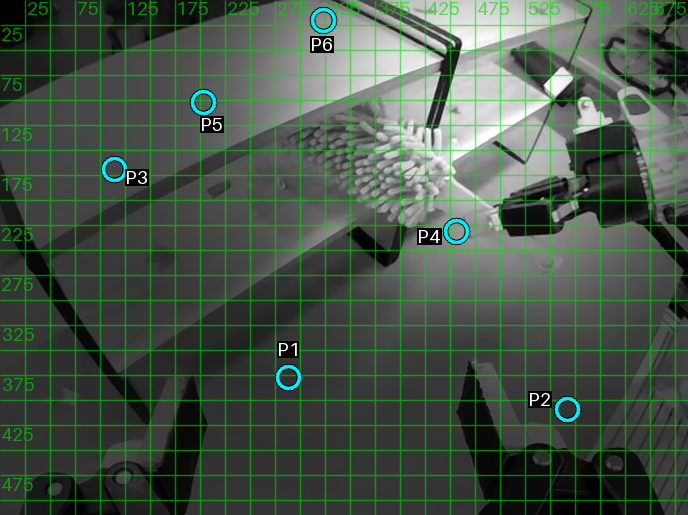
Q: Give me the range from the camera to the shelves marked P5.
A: 342 millimetres
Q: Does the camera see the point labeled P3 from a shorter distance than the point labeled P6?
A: yes
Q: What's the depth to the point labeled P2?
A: 579 millimetres
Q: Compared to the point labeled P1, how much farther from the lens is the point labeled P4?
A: 183 millimetres
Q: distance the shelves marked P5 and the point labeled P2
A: 588 millimetres
